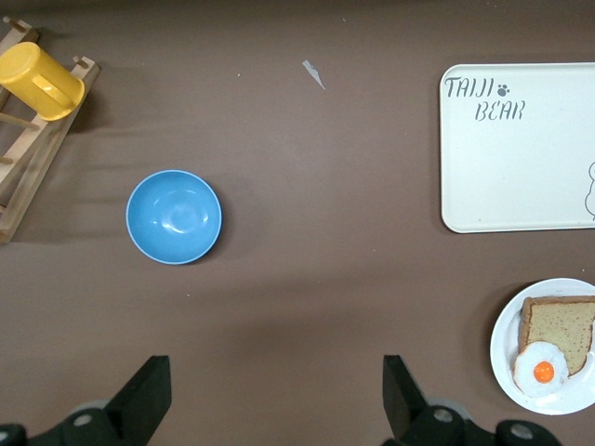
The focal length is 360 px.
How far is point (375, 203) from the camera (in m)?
0.569
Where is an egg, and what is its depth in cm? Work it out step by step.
Pixel: (540, 366)
Opposite edges: (513, 377), (564, 360)
Size in pixels = √((564 - 513)² + (377 - 360)²) = 54 px
Real size ≈ 8.2 cm
Depth = focal length · real size / size in pixels = 360 · 8.2 / 54 = 54.7 cm
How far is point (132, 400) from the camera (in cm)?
11.7
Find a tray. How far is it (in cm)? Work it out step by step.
Pixel: (517, 127)
Opposite edges: (516, 64), (519, 229)
Size in pixels = √((519 - 516)² + (229 - 64)²) = 165 px
Real size ≈ 26.3 cm
Depth = focal length · real size / size in pixels = 360 · 26.3 / 165 = 57.4 cm
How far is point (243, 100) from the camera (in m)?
0.553
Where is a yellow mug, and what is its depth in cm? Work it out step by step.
Pixel: (32, 74)
Opposite edges: (22, 101), (55, 60)
Size in pixels = √((55 - 22)² + (101 - 60)²) = 53 px
Real size ≈ 6.7 cm
Depth = focal length · real size / size in pixels = 360 · 6.7 / 53 = 45.5 cm
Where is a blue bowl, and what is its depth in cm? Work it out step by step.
Pixel: (172, 209)
Opposite edges: (126, 217), (221, 217)
Size in pixels = 221 - 126 = 95 px
Real size ≈ 13.3 cm
Depth = focal length · real size / size in pixels = 360 · 13.3 / 95 = 50.4 cm
